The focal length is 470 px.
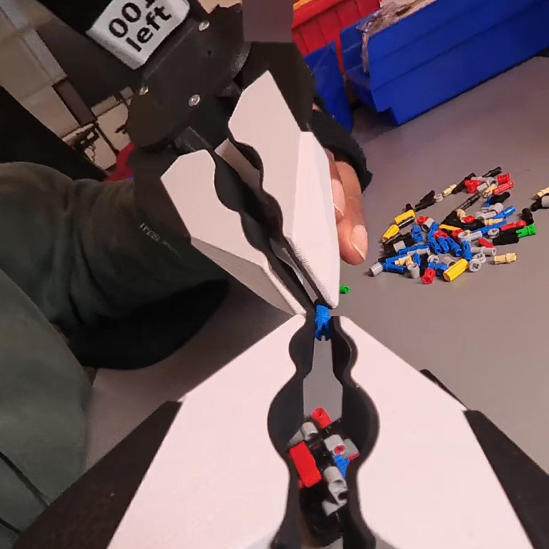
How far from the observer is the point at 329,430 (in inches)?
9.06

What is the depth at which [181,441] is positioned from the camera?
84 mm

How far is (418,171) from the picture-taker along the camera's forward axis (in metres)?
0.462

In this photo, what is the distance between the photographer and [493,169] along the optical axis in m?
0.394

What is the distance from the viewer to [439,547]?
0.059 m

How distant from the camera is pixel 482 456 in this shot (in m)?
0.075

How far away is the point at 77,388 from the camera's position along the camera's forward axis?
1.260 ft

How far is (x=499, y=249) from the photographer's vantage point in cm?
29.7

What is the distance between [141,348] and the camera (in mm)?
401
